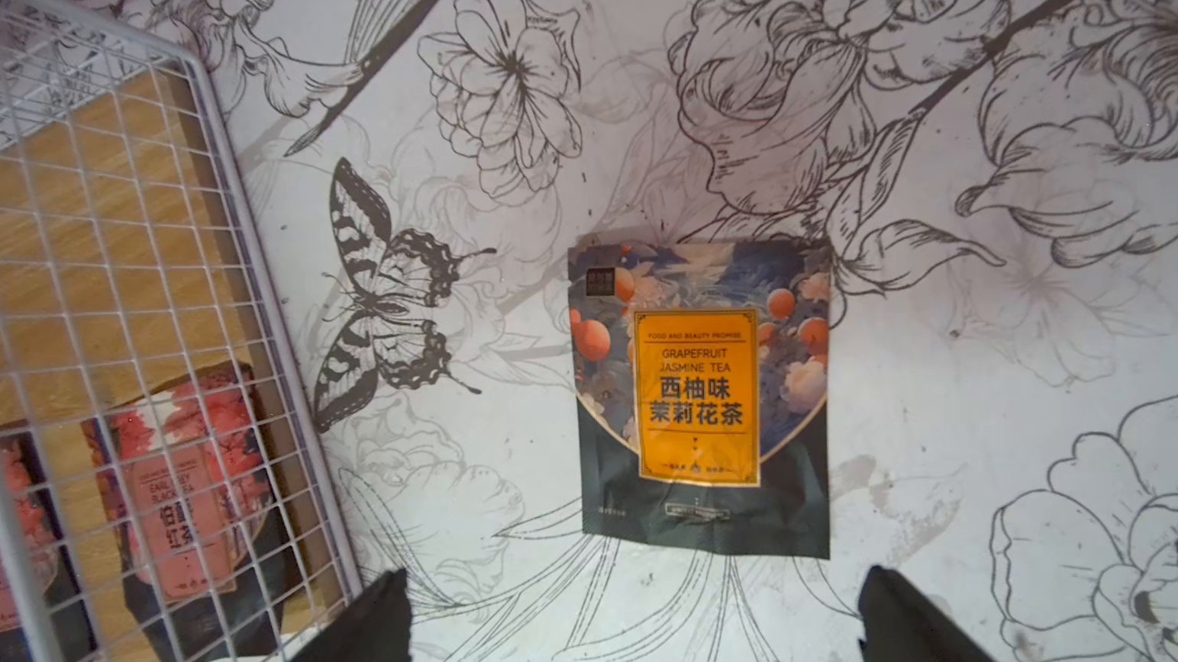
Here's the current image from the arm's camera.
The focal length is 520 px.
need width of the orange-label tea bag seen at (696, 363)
about 1.5 inches

